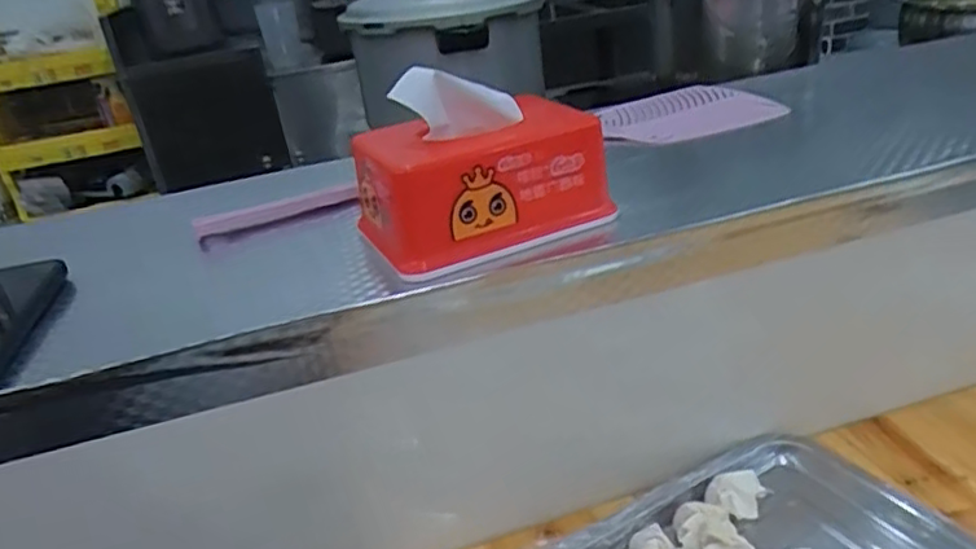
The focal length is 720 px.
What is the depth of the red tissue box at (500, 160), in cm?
48.3
